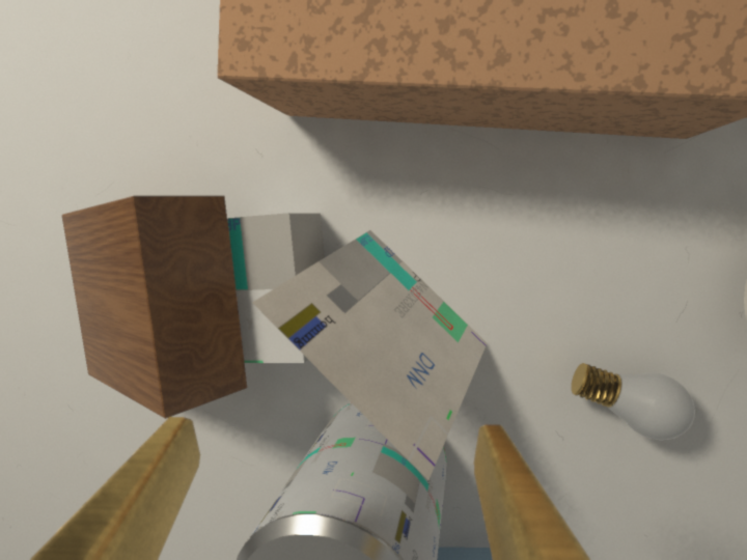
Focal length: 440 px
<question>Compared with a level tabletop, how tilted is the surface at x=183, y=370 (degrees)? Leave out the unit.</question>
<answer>61</answer>
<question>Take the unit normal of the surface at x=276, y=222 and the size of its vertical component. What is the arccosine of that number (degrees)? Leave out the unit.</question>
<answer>0</answer>
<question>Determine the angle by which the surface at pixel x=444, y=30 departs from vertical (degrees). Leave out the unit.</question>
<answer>90</answer>
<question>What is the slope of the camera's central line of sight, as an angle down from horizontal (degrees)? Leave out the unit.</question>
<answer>75</answer>
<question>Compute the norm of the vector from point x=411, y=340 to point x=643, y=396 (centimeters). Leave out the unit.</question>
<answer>10.8</answer>
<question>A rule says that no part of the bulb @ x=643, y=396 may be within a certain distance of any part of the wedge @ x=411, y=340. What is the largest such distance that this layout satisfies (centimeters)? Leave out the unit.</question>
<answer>4.5</answer>
